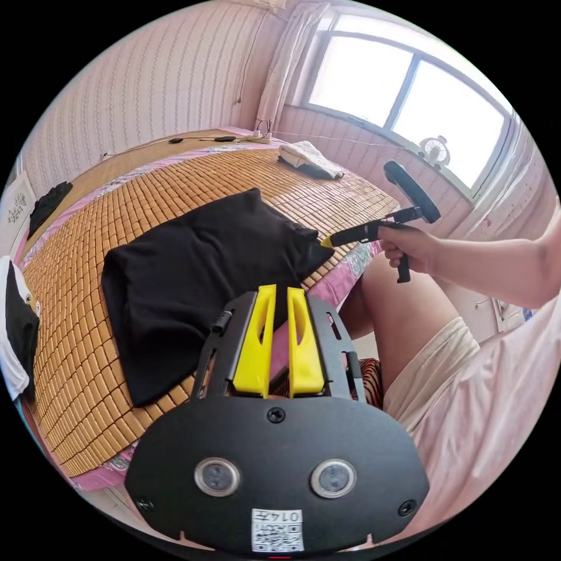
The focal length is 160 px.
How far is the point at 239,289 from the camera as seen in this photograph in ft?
0.909

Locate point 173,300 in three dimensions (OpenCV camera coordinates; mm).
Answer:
(-184, 23, 238)

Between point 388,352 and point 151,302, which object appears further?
point 388,352

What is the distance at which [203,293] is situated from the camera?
0.858 feet

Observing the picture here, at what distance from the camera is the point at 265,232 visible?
0.373m

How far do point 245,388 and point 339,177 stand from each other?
1.010 m

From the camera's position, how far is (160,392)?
0.166 meters

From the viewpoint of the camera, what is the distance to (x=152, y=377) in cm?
17.3

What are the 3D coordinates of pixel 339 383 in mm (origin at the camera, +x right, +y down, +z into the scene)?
(23, 41, 60)

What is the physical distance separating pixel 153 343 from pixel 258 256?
0.247 m

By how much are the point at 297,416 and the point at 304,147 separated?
105.1 cm

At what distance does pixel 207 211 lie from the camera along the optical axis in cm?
36.4

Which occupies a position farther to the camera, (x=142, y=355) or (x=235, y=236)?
(x=235, y=236)

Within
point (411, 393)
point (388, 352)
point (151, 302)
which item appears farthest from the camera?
point (388, 352)

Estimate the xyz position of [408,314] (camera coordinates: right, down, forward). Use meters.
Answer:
(0.241, 0.054, 0.261)

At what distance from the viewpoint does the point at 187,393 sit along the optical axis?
0.605 ft

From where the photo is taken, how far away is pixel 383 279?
0.353 meters

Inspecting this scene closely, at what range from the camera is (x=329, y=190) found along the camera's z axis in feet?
2.096

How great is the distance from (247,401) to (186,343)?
0.702 feet

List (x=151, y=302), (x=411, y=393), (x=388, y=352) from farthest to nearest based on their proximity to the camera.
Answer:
(x=388, y=352)
(x=151, y=302)
(x=411, y=393)

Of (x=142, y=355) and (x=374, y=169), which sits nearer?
(x=142, y=355)

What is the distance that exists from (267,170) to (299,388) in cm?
81.2

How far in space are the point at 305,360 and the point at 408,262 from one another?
0.263 meters
